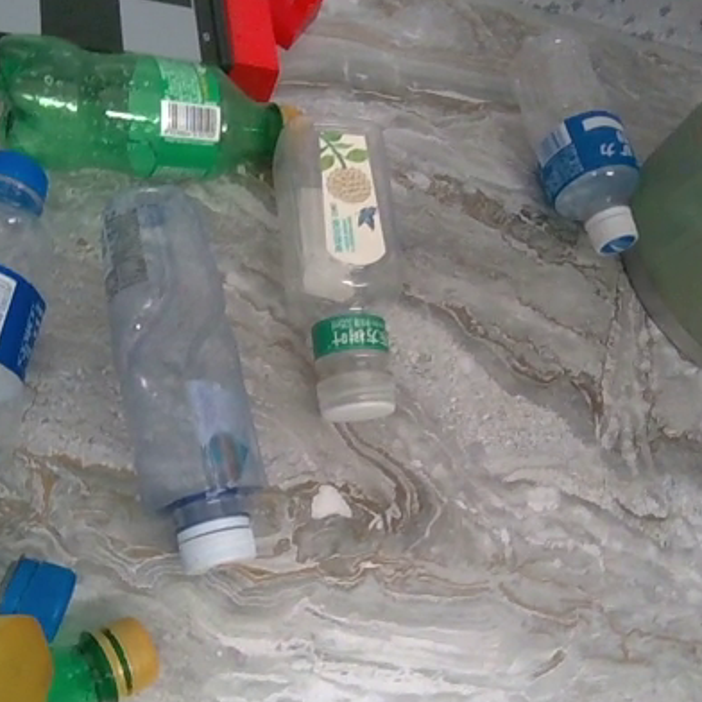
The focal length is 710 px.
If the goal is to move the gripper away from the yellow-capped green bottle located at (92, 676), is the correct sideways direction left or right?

right

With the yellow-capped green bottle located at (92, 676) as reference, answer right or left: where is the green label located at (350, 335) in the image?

right

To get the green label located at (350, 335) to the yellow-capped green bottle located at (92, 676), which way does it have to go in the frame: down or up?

down

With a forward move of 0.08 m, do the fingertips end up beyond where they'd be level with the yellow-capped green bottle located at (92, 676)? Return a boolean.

false

